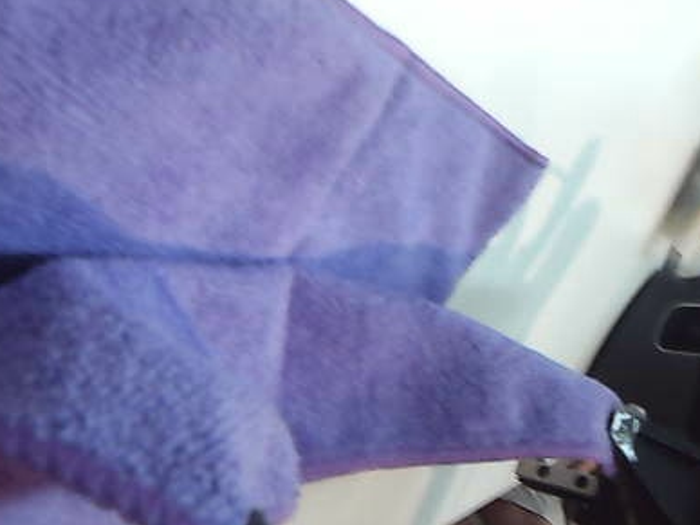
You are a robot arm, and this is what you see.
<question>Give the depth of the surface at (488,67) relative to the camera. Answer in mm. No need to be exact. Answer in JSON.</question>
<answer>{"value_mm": 271}</answer>
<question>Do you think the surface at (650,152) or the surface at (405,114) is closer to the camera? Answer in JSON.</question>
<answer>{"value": "surface at (405,114)"}</answer>
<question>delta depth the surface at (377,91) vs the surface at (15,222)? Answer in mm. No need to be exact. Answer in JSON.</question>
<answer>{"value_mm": 73}</answer>
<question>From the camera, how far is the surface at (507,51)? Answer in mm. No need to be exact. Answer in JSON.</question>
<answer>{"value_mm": 276}</answer>
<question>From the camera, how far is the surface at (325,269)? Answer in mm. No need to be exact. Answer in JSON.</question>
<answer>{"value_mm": 253}</answer>
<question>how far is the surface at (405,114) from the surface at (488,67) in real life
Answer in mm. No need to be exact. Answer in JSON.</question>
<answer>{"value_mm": 49}</answer>
